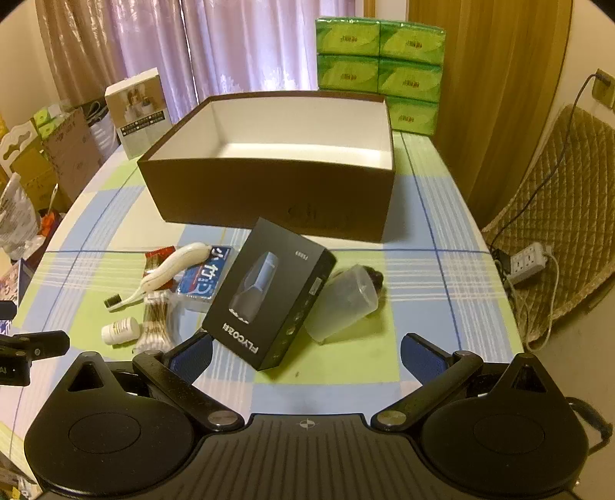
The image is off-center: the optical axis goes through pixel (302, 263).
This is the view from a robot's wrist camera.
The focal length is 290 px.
Prompt: Give the power strip's coordinates in the camera frame, in cm, with axes x right, y down, z forward.
Response: (58.6, -1.3, 58.6)

